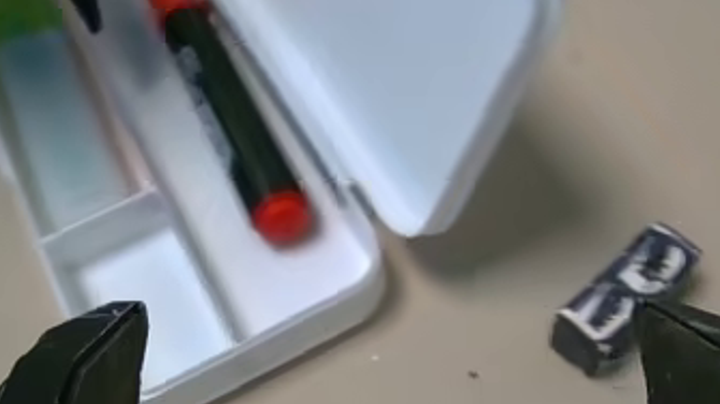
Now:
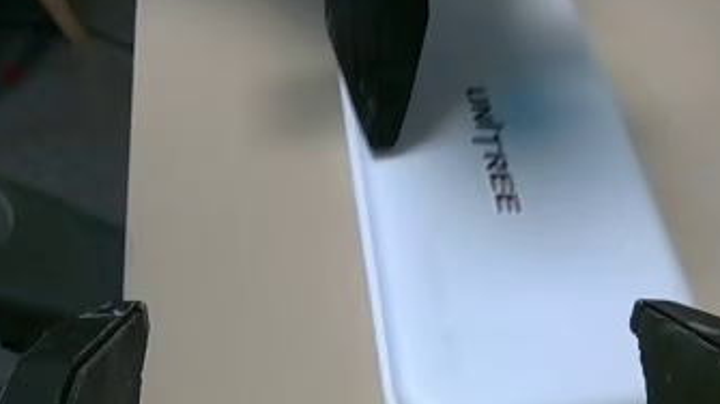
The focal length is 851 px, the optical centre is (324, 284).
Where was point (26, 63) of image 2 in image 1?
out of view
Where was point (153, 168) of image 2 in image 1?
out of view
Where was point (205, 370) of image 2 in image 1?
out of view
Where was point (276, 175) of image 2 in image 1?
out of view
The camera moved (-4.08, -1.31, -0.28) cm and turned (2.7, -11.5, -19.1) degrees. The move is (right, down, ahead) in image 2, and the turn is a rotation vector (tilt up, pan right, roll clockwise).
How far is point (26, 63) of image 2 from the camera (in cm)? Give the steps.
Same point in image 1: out of view, so can't triangulate
Depth ~ 159.2 cm
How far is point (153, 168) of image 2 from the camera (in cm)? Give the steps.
Same point in image 1: out of view, so can't triangulate
Depth ~ 30.7 cm
